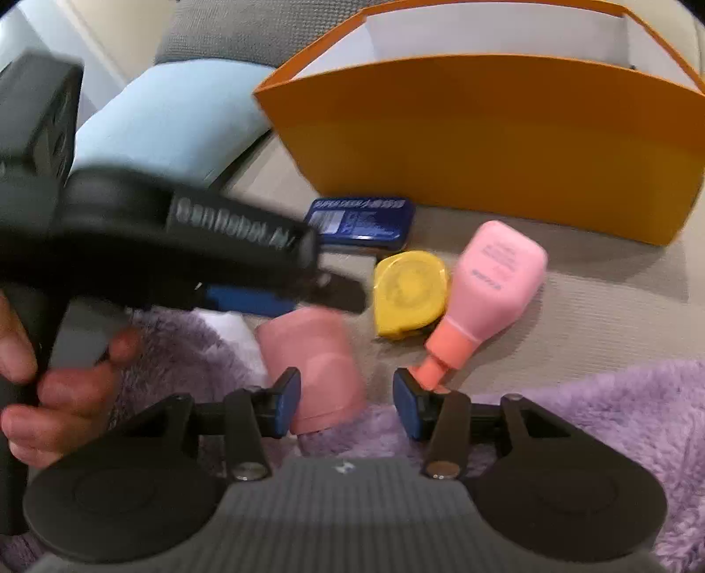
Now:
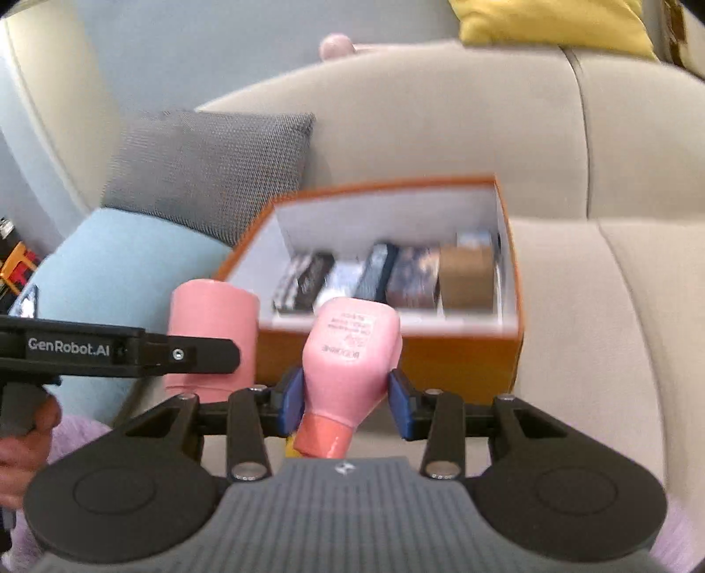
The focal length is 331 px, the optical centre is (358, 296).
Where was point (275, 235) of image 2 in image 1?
[363, 45]
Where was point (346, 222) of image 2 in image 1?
[452, 33]
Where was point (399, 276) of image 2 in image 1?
hidden
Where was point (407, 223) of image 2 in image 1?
[525, 40]
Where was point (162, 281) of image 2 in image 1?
[221, 107]
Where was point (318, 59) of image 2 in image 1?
out of view
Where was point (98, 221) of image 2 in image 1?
[150, 73]
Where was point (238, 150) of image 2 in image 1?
out of view
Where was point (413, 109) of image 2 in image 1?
out of view
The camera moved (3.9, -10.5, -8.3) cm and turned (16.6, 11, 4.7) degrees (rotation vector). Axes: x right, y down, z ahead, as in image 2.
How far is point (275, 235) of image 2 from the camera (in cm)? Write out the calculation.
Same point in image 1: (363, 45)
Lens distortion: too large to triangulate
Estimated depth ≈ 44.5 cm
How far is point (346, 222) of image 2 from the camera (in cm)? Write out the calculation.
Same point in image 1: (452, 33)
Lens distortion: too large to triangulate
Estimated depth ≈ 43.3 cm
